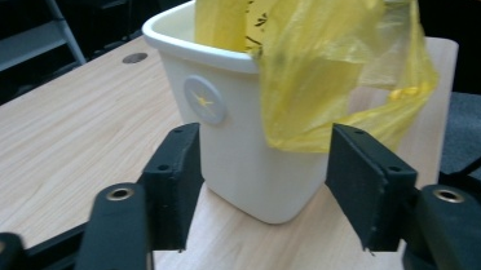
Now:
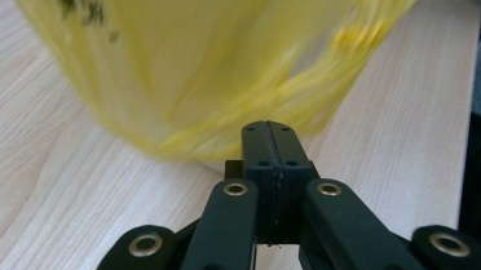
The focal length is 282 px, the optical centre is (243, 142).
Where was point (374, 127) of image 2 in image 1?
hidden
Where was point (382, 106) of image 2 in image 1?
hidden
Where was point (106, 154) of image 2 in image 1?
hidden
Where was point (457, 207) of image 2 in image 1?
hidden
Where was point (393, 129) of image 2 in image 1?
hidden
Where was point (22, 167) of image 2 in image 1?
hidden
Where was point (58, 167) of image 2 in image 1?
hidden
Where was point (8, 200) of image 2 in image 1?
hidden
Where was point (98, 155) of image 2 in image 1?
hidden
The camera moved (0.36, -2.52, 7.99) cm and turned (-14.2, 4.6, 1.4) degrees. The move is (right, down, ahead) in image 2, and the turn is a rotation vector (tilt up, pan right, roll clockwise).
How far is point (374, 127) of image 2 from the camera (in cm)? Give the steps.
In image 1: hidden, so can't triangulate
Depth ~ 19.4 cm
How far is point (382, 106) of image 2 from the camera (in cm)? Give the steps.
In image 1: hidden, so can't triangulate
Depth ~ 20.3 cm
